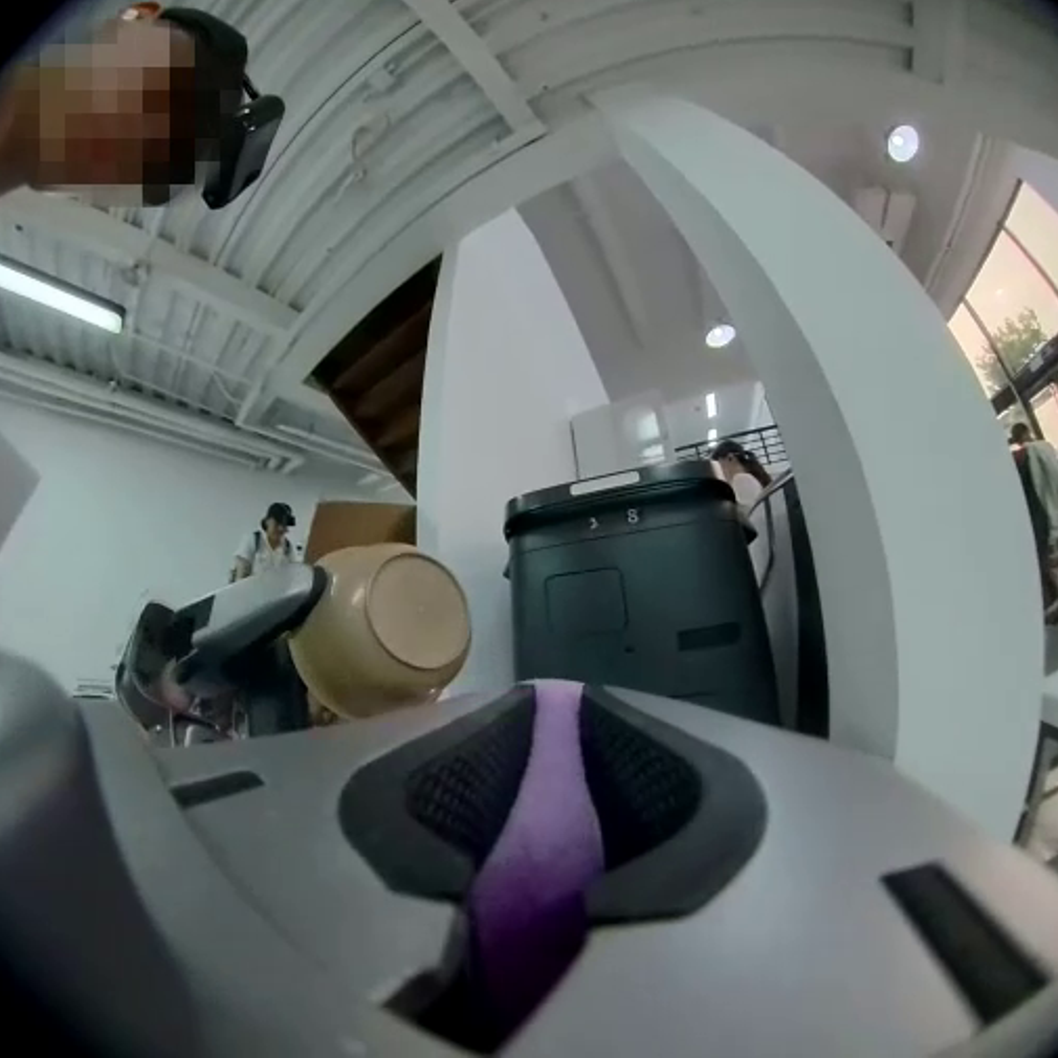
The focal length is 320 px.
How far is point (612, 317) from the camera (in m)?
4.141
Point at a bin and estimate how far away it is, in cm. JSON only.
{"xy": [660, 596], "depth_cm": 55.6}
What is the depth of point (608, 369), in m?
4.996
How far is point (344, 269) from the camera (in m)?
1.077
